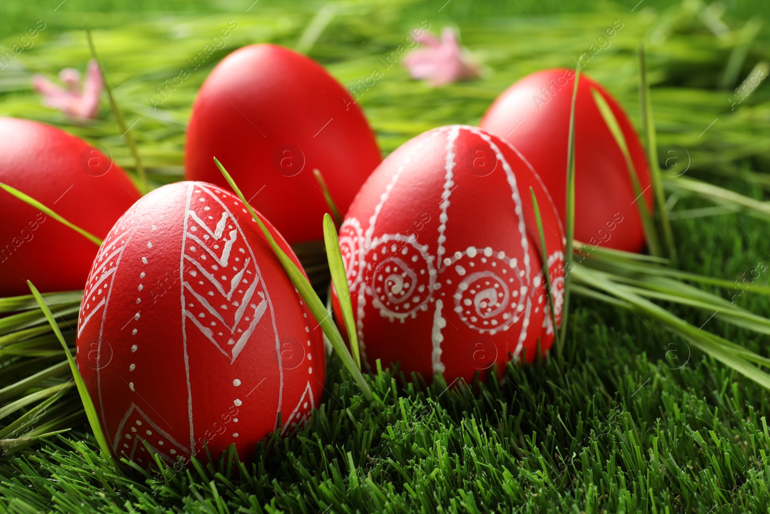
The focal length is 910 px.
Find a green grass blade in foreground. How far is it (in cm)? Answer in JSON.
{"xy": [568, 218], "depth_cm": 18.1}
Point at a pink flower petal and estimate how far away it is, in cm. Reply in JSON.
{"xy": [441, 59], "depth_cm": 32.2}
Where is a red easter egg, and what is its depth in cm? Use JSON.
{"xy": [195, 330], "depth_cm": 15.2}
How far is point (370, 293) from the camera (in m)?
0.175
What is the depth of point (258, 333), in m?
0.155
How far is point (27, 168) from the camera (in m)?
0.183
